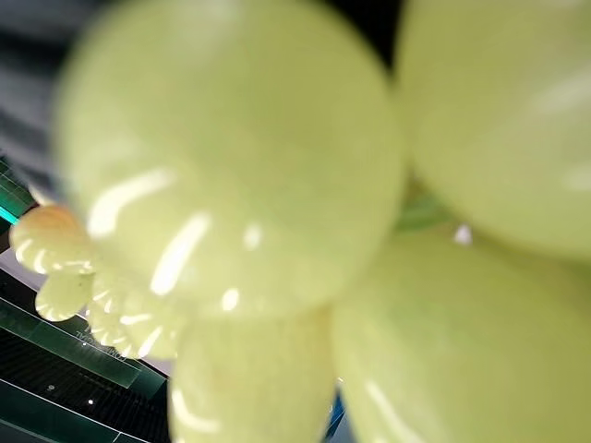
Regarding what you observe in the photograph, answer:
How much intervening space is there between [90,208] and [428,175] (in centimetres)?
5.6

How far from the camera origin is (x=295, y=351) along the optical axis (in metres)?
0.054

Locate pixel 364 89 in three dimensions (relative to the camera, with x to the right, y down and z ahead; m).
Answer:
(0.012, -0.021, 0.043)

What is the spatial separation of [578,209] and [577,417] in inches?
1.13

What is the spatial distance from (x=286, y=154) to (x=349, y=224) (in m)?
0.015

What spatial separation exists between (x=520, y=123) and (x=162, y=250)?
2.19 inches

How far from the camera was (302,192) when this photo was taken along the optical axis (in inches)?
1.78

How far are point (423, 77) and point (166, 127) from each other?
38 mm

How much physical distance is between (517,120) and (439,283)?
0.025 meters

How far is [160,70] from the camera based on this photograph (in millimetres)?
41

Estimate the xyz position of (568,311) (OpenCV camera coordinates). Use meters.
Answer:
(0.042, 0.011, 0.043)

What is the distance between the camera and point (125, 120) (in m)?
0.043

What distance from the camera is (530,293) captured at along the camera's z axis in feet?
0.145

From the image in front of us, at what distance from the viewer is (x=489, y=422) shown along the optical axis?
0.041 m

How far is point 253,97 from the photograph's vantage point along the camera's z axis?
0.042 metres

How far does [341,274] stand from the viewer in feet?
0.164

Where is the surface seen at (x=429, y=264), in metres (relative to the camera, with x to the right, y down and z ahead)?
(0.024, 0.005, 0.048)

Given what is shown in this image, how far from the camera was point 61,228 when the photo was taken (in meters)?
0.090
